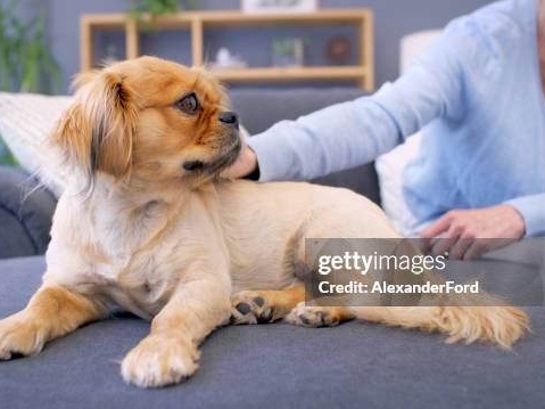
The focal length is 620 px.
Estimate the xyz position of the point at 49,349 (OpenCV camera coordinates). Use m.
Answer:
(-0.34, 0.22, 0.92)

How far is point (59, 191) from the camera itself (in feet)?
5.64

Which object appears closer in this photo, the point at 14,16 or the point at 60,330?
the point at 60,330

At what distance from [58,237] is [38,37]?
10.1 ft

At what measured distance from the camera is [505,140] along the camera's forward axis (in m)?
1.63

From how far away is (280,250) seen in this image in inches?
51.1

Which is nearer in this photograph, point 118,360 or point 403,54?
point 118,360

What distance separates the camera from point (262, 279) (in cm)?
129

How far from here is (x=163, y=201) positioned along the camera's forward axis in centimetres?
113

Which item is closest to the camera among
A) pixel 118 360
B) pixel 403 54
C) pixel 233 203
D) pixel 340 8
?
pixel 118 360

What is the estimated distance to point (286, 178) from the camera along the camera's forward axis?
140 cm

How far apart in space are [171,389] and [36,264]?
2.73 ft

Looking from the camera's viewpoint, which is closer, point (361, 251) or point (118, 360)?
point (118, 360)

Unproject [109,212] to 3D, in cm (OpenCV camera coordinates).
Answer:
(-29, 1, 109)

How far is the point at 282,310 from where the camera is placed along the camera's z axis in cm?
114

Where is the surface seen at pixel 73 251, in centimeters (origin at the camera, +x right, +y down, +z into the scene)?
(-35, 8, 108)

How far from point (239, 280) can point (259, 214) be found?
149 millimetres

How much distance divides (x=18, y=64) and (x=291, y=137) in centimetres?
299

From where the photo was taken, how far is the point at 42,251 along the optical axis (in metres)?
1.74

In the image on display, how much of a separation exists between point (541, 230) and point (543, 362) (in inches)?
27.4

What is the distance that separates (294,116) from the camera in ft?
7.49

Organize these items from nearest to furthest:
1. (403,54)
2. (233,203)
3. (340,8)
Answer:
1. (233,203)
2. (403,54)
3. (340,8)

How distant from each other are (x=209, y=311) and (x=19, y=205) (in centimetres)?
89
